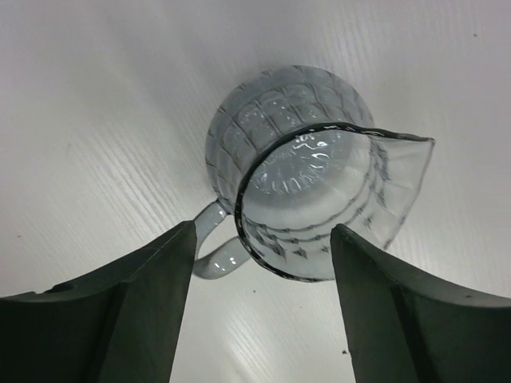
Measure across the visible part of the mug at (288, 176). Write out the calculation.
Actual size ≈ 15.5 cm
Edges: (206, 165), (417, 195)
Size in pixels = sqrt((417 - 206)^2 + (195 - 165)^2) = 213 px
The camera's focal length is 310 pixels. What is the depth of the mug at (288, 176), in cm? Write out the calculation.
Distance = focal length * actual size / size in pixels = 310 * 15.5 / 213 = 22.6 cm
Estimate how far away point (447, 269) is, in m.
0.276
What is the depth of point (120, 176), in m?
0.215
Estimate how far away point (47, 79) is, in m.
0.186
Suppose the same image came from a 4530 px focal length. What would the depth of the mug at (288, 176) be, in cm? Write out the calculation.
Distance = focal length * actual size / size in pixels = 4530 * 15.5 / 213 = 329.6 cm
